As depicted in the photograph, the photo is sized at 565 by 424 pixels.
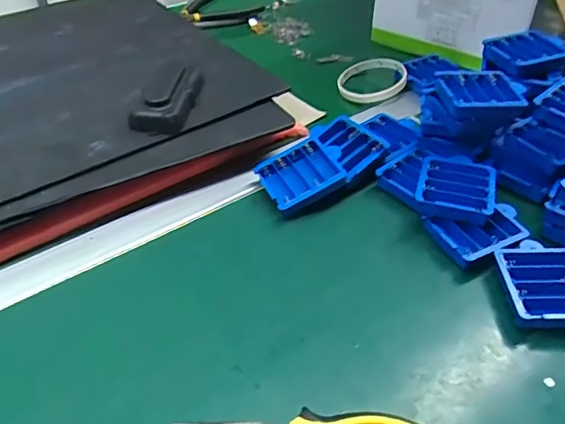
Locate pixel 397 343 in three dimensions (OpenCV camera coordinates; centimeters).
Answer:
(8.4, 9.6, 38.8)

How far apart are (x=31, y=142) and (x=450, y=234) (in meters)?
0.384

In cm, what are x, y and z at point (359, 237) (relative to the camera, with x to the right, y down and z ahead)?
(6.9, 2.3, 47.6)

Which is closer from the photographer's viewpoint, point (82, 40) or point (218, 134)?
point (218, 134)

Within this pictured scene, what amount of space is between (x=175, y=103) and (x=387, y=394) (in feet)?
1.021

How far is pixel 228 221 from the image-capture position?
47.0cm

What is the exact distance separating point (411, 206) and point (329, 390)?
0.197 metres

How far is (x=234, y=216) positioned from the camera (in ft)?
1.560

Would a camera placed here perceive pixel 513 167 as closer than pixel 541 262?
No

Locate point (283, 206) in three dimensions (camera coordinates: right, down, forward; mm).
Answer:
(1, -5, 475)

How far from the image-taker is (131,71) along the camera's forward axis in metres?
0.583

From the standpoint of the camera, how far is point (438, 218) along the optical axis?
468 mm

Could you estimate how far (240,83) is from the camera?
1.832 feet

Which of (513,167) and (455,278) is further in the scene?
(513,167)

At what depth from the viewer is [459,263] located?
0.436m

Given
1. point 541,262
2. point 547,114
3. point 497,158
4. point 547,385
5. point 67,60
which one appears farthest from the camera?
point 67,60

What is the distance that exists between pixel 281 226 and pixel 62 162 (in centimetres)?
20.0

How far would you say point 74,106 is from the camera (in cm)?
53.5

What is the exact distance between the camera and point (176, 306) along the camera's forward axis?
405 mm

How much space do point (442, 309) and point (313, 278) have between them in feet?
0.341

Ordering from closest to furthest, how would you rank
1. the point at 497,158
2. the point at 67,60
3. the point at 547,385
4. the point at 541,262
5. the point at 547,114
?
the point at 547,385
the point at 541,262
the point at 547,114
the point at 497,158
the point at 67,60

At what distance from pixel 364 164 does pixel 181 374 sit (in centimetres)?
25.3

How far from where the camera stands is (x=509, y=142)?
1.674 ft
